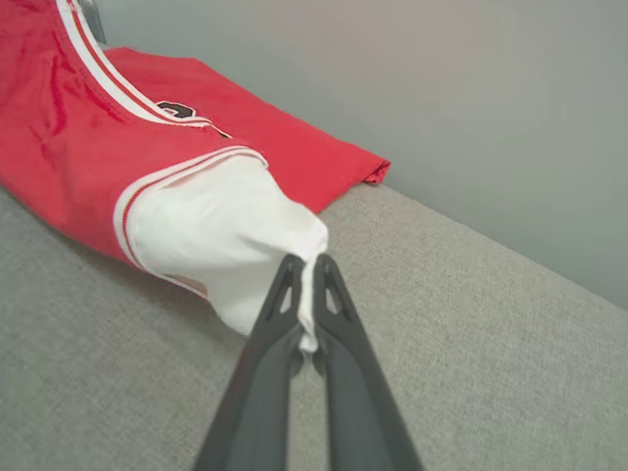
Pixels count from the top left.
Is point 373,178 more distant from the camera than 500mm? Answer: no
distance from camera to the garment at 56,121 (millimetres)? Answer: 227mm or so.
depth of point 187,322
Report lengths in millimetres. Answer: That's 220mm.
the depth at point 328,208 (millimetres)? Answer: Around 304mm.
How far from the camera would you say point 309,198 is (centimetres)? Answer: That's 29.5cm.
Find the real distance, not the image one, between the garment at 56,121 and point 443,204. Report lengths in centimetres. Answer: Just about 44.6cm.
